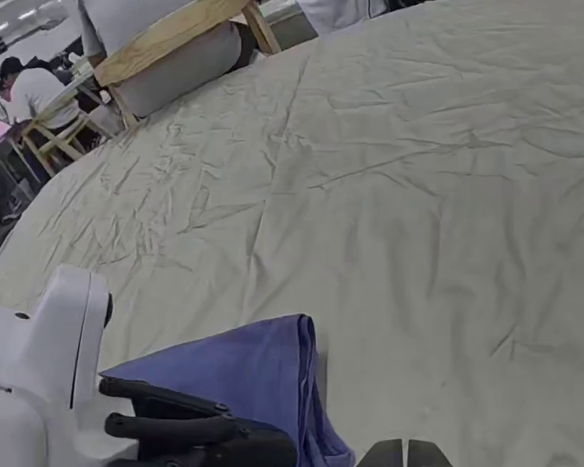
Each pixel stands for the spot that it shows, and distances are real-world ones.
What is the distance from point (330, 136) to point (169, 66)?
785 millimetres

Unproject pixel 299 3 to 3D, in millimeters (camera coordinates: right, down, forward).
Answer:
(-27, -1100, 1805)

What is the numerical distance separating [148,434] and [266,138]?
509 millimetres

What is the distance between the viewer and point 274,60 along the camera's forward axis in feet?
3.25

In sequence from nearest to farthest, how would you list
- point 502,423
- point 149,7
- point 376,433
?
point 502,423, point 376,433, point 149,7

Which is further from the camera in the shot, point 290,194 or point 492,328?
point 290,194

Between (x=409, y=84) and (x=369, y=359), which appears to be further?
(x=409, y=84)

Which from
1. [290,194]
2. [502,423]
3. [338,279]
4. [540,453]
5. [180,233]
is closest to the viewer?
[540,453]

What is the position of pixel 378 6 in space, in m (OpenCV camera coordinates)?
(0.352, -1.104, 1.778)

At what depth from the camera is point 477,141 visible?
37.9 centimetres

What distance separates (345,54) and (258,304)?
61.5cm

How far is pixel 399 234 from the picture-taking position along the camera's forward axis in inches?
13.20

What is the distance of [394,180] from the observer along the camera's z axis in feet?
1.29

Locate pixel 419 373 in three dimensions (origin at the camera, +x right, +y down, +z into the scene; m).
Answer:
(0.077, 0.088, 0.238)

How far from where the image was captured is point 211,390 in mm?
265

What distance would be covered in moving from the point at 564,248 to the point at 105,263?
57.6 cm

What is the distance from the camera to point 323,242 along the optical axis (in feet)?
1.23

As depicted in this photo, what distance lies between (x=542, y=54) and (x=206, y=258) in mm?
515

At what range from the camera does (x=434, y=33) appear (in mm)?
691

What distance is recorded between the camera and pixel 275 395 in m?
0.24

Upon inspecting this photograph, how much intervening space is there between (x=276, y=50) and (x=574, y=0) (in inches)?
35.89

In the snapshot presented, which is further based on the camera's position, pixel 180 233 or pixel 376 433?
pixel 180 233

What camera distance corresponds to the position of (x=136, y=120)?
1.27m
